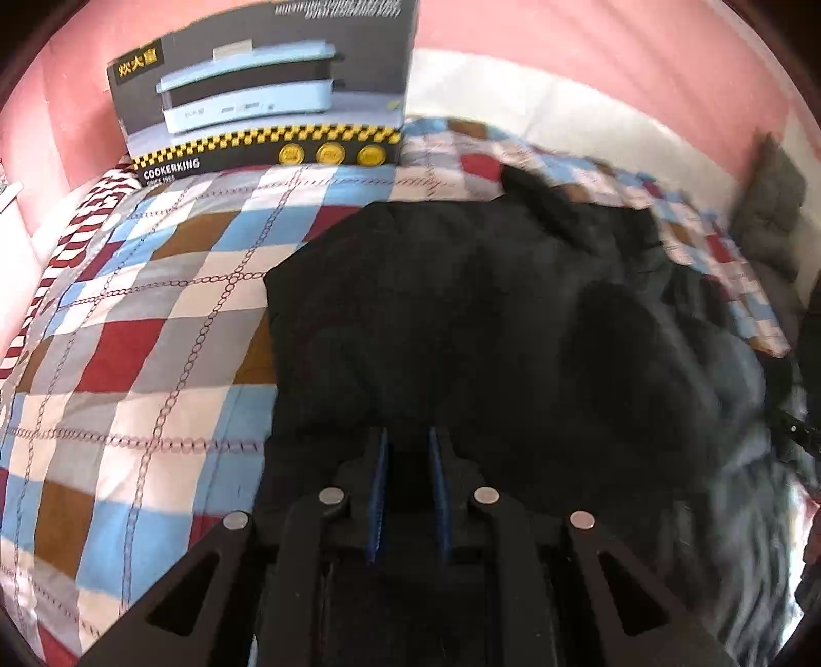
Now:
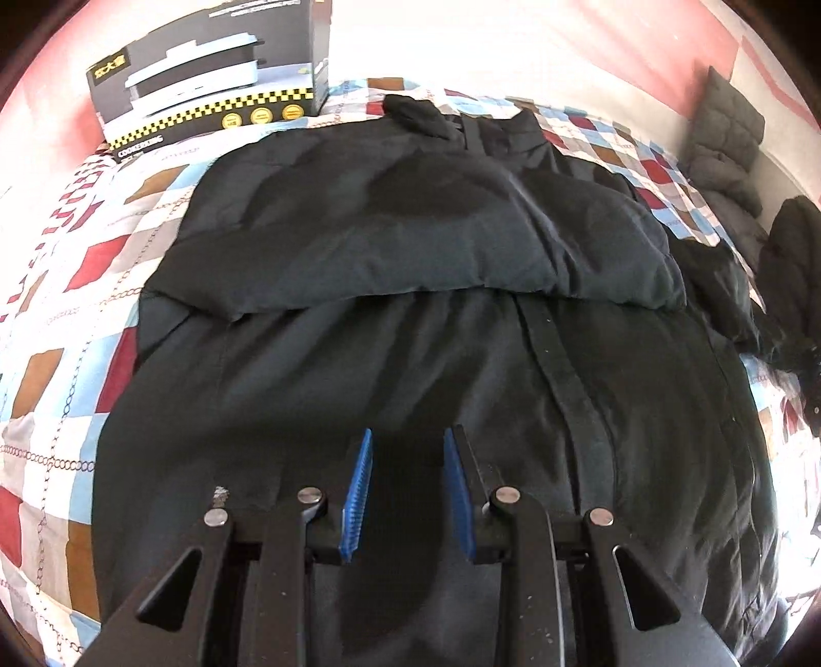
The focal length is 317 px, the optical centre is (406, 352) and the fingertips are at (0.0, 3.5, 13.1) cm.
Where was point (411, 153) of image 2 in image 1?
[558, 263]
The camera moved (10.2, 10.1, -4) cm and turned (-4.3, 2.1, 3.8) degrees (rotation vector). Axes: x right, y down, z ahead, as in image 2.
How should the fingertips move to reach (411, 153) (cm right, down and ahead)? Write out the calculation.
Same point in image 1: (558, 263)
Lens distortion: too large to triangulate
Depth ≈ 24.6 cm
Right of the camera ≈ 0.5 cm
Down from the camera ≈ -18.1 cm
Offset = (right, down, depth) - fingertips = (0.5, -18.1, 24.6) - (0.0, 3.5, 13.1) = (0.5, -21.6, 11.5) cm
Is that point where the fingertips would close? no
